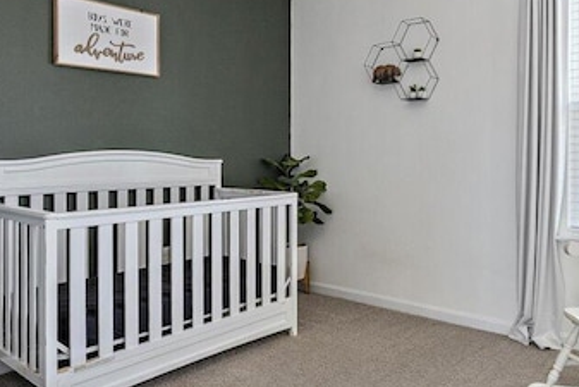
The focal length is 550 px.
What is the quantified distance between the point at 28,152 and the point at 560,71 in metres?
2.69

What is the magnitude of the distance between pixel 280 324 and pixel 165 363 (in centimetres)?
73

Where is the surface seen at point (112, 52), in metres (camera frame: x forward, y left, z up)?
(3.03, 0.95, 0.77)

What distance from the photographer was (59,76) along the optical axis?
2860 mm

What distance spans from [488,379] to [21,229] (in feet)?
6.84

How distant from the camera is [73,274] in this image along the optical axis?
7.17 feet

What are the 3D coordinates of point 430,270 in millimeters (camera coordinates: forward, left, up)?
(3395, -889, -479)

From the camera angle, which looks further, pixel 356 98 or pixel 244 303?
pixel 356 98

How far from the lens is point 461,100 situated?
10.4ft

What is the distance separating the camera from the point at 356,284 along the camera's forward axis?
3.83 m

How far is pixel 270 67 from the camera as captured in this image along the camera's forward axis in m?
3.95

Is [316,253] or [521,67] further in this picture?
[316,253]

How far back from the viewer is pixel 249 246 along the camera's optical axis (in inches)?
113

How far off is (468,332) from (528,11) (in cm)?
182

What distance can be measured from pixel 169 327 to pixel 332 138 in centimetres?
185

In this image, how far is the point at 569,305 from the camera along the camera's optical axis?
111 inches

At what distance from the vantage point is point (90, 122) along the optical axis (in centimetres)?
300

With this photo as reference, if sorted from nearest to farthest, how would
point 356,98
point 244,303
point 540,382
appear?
point 540,382 < point 244,303 < point 356,98

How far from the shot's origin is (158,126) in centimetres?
330

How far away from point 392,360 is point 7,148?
2.10 meters

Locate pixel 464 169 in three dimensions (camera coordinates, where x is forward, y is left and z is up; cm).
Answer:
(318, -105, 14)

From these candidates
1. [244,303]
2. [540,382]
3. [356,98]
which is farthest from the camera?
[356,98]

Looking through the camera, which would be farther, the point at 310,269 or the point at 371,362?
the point at 310,269
